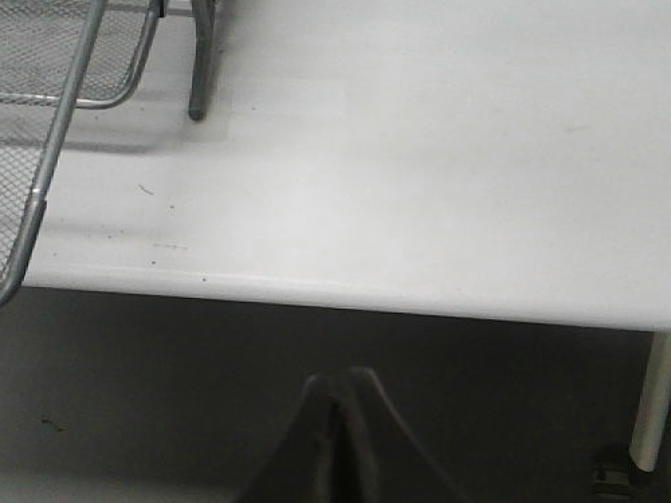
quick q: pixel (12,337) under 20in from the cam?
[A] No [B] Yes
[A]
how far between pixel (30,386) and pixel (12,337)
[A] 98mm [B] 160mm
[A]
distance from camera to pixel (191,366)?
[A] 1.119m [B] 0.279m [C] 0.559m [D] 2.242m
[A]
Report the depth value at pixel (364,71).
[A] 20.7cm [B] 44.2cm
[B]
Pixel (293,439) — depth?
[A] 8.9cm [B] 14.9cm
[A]
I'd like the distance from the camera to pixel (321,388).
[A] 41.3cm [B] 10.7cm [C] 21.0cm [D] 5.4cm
[B]
